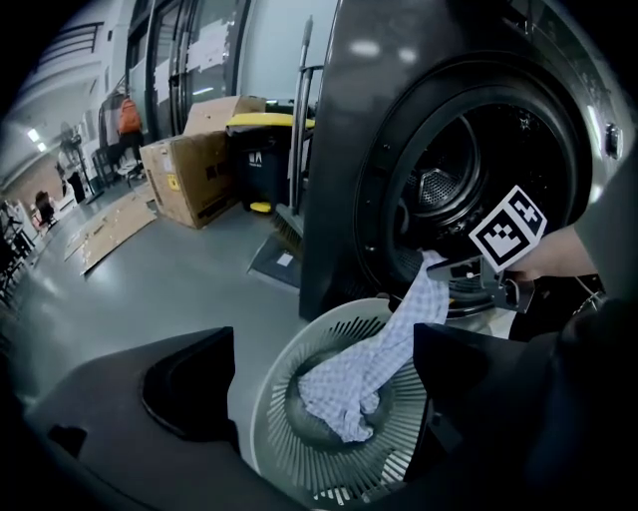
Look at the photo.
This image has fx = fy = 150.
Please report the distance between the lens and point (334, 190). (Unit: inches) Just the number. 7.2
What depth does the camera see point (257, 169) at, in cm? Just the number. 68.0
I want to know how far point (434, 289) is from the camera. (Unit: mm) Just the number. 241
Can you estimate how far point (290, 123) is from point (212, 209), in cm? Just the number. 63.8
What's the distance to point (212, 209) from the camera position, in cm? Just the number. 75.5
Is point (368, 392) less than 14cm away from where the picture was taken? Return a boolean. False
